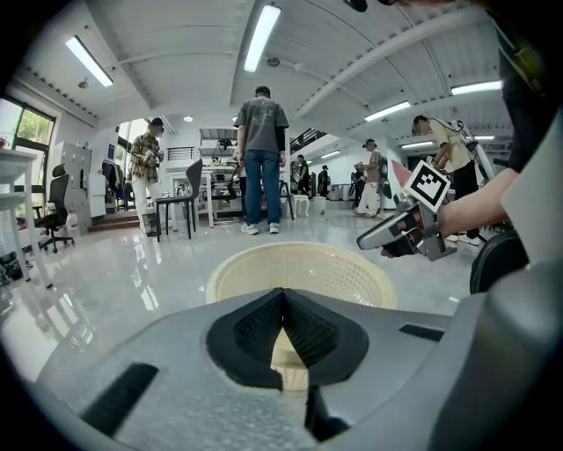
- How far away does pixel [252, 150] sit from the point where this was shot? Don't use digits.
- One hundred nineteen centimetres.
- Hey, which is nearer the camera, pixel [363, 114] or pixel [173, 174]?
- Pixel [173, 174].
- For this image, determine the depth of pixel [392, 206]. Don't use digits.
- Four hundred nineteen centimetres.
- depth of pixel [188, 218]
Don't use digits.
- One hundred fifteen centimetres.
